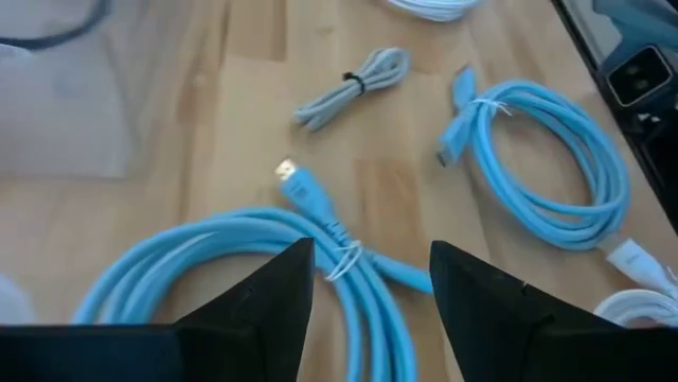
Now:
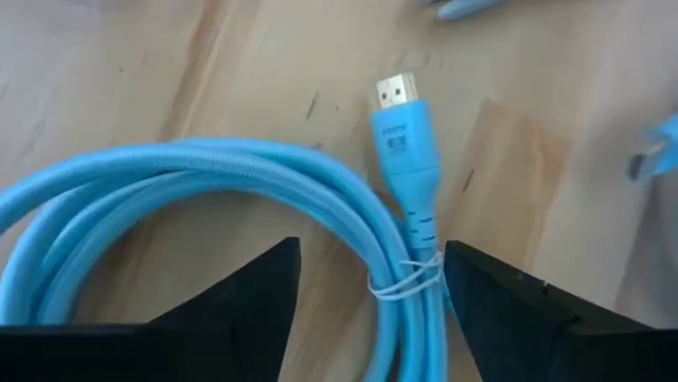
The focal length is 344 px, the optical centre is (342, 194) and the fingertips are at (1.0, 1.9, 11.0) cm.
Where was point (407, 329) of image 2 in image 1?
[359, 292]
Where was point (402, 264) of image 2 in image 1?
[336, 252]
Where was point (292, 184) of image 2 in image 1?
[267, 226]
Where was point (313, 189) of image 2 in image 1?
[279, 227]
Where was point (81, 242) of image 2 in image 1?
[147, 296]
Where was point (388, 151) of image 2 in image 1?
[298, 198]
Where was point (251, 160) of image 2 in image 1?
[239, 219]
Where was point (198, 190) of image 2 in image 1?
[210, 248]
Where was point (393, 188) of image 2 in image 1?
[311, 215]
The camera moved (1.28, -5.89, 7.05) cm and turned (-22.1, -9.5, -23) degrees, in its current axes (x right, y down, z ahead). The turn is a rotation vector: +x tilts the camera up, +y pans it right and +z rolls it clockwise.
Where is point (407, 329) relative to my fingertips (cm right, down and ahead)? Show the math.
In image 1: (359, 292)
Lens distortion: small
With the camera's turn undone = (359, 292) rotated by (22.1, 9.5, 23) degrees = (402, 171)
Parallax in y = 171 - 329 = -158 px
Pixels from centre = 171 - 194 = -23 px
Depth = (focal length * move down - pixels from centre * move ahead) / parallax = (344 * (-5.89) - (-23) * 7.05) / (-158) = (-2026.16 - (-162.15)) / (-158) = -1864.01 / (-158) = 11.8 cm
Right of the camera = (x - centre x) * depth / focal length = (407 - 342) * 11.8 / 344 = 2.2 cm
Down from the camera = (y - centre y) * depth / focal length = (329 - 194) * 11.8 / 344 = 4.6 cm
From the fingertips = (right, down, depth) - fingertips = (2.2, 4.6, 11.8) - (1.0, 1.9, 11.0) = (1.2, 2.7, 0.8) cm
Is that point where the fingertips would close? no
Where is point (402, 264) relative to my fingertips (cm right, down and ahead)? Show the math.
In image 1: (336, 252)
Lens distortion: small
With the camera's turn undone = (336, 252) rotated by (22.1, 9.5, 23) degrees = (397, 125)
Parallax in y = 125 - 264 = -139 px
Pixels from centre = 125 - 194 = -69 px
Depth = (focal length * move down - pixels from centre * move ahead) / parallax = (344 * (-5.89) - (-69) * 7.05) / (-139) = (-2026.16 - (-486.45)) / (-139) = -1539.71 / (-139) = 11.1 cm
Right of the camera = (x - centre x) * depth / focal length = (402 - 342) * 11.1 / 344 = 1.9 cm
Down from the camera = (y - centre y) * depth / focal length = (264 - 194) * 11.1 / 344 = 2.3 cm
From the fingertips = (right, down, depth) - fingertips = (1.9, 2.3, 11.1) - (1.0, 1.9, 11.0) = (0.9, 0.4, 0.1) cm
Is that point where the fingertips would close? yes
